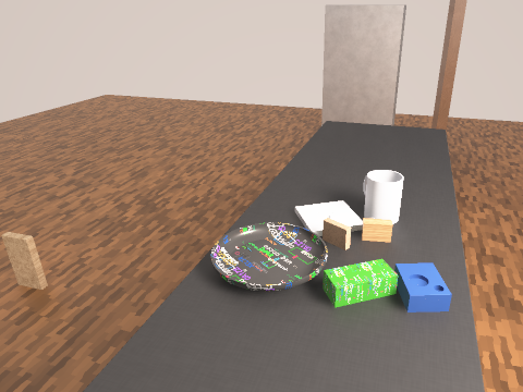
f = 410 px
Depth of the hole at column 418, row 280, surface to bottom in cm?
Roughly 0.8 centimeters

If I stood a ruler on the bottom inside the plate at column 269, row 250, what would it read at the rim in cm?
Roughly 2.6 centimeters

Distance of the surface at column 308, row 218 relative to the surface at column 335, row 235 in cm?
Roughly 11.4 centimeters

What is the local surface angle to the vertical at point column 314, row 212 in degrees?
Roughly 90 deg

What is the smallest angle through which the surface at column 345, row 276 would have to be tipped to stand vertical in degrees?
Roughly 90 deg

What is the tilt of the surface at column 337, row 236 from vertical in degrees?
Roughly 0 deg

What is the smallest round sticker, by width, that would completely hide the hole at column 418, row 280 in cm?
Roughly 3.6 centimeters

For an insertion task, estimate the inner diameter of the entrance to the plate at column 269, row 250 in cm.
Roughly 22.5 centimeters

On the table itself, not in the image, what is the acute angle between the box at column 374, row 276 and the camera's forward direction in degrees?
Roughly 77 deg

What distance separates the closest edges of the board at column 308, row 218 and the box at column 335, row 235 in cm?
Roughly 0.9 centimeters

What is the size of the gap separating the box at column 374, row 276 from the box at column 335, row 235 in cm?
Roughly 10.7 centimeters

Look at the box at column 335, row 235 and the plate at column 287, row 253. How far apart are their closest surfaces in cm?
Roughly 2.8 centimeters

